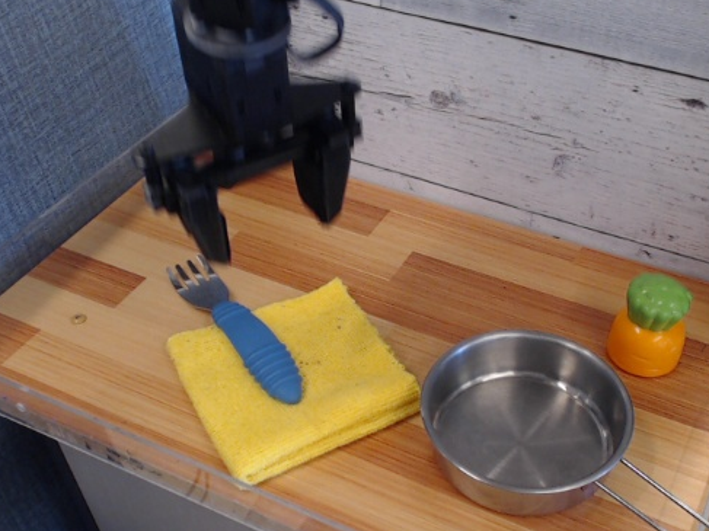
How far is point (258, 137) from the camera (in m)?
0.36
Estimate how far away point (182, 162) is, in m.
0.37
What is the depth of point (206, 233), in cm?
38.1
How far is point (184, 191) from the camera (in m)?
0.36
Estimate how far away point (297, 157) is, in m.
0.39
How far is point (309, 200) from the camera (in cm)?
43.1
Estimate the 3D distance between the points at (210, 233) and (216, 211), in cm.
1.2
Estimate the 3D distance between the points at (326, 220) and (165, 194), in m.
0.08
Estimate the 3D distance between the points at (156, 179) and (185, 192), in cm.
1.3
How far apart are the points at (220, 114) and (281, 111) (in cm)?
2.5
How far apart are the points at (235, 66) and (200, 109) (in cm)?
4.3
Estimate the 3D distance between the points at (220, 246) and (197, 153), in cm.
4.9
